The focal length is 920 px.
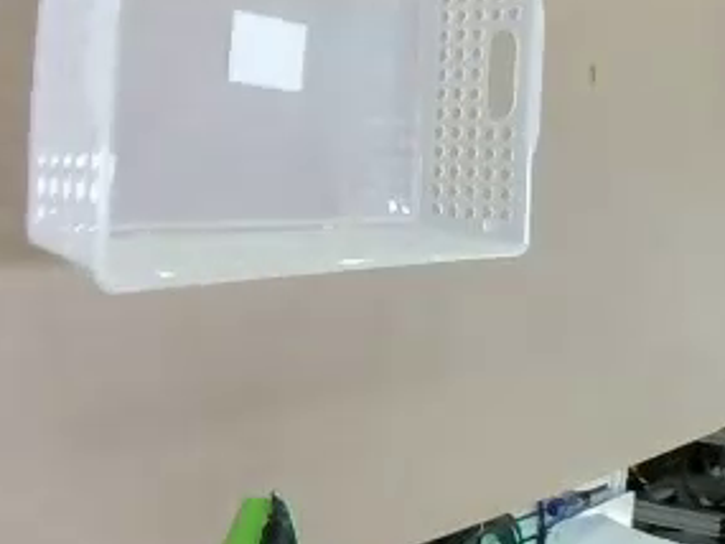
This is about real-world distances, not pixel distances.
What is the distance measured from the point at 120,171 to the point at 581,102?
0.426 metres

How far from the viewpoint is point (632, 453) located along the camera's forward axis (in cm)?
84.1

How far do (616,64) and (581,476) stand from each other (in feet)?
1.168

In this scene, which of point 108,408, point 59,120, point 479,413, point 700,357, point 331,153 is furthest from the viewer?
point 700,357

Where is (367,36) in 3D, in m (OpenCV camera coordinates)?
(0.001, -0.133, 0.513)

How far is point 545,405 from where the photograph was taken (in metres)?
0.706

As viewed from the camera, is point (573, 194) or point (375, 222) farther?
point (573, 194)

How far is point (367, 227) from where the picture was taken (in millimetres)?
518

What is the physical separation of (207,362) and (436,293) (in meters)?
0.188

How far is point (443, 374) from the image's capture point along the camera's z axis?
0.597 meters

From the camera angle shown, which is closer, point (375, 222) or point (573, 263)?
point (375, 222)

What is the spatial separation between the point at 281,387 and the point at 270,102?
148mm

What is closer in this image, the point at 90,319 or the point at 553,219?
the point at 90,319

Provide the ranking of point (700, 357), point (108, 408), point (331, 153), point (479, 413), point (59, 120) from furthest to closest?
point (700, 357) > point (479, 413) > point (331, 153) > point (108, 408) > point (59, 120)

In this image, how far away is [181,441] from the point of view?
43.9 cm

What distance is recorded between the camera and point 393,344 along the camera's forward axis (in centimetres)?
55.5

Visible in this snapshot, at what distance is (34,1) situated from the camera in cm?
35.7

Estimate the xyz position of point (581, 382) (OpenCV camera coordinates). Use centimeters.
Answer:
(18.0, 9.3, 74.9)

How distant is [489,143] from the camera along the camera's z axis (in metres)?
0.531

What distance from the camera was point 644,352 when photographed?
84.3 cm

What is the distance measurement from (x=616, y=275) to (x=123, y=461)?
0.505m

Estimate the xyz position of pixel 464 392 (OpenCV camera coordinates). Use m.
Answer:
(0.068, 0.082, 0.619)

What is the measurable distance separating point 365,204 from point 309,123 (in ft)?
0.211
